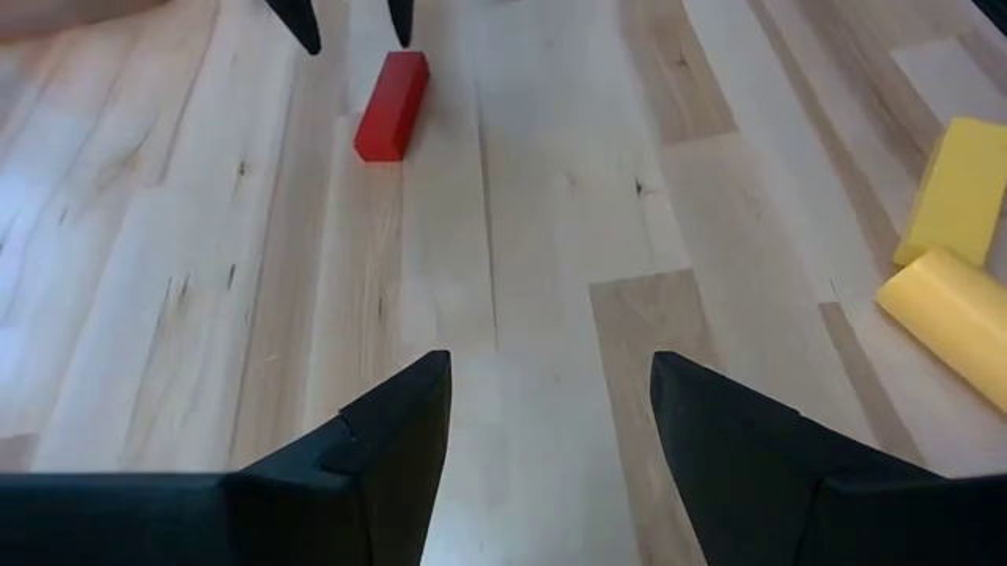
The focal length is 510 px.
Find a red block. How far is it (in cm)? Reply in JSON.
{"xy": [397, 96], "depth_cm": 28.8}
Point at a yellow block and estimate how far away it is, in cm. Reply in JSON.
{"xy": [960, 197], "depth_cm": 20.2}
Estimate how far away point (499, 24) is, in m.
0.330
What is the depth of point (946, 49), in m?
0.258
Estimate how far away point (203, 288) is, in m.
0.264
